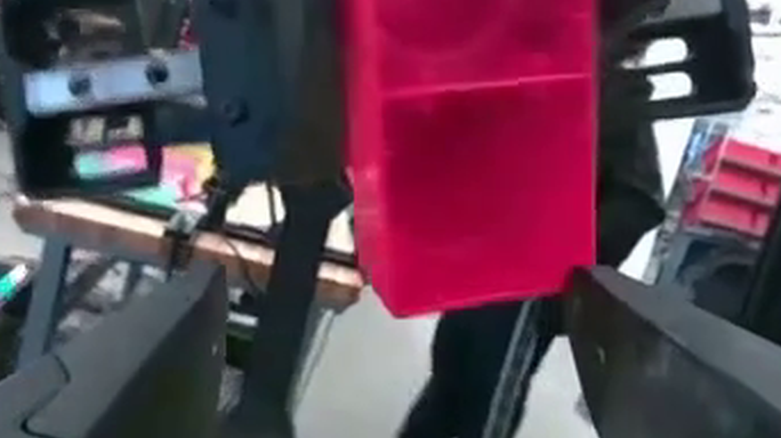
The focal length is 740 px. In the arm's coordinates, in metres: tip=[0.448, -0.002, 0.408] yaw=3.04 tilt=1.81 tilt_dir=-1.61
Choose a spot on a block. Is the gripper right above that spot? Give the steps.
Block: at (473, 76)
Spot straight below the gripper: (409, 299)
Error right in the picture ≈ 0.000 m
Error up in the picture ≈ -0.005 m, after correcting for the viewing angle (in raw pixels, the point is above the landing spot)
Picture right, in the arm's axes = (cos(yaw), sin(yaw)) = (cos(3.04), sin(3.04)) = (-0.995, 0.101)
Picture up, in the arm's axes = (-sin(yaw), cos(yaw)) = (-0.101, -0.995)
Move = error right × picture right + error up × picture up = 0.000 × (-0.995, 0.101) + (-0.005) × (-0.101, -0.995) = (0.001, 0.005) m
New position = tip + move = (0.448, -0.002) + (0.001, 0.005) = (0.449, 0.003) m
Length of the move = √(0.001² + 0.005²) = 0.005 m
Lined up (within 0.02 m)? 0.005 < 0.02, so yes
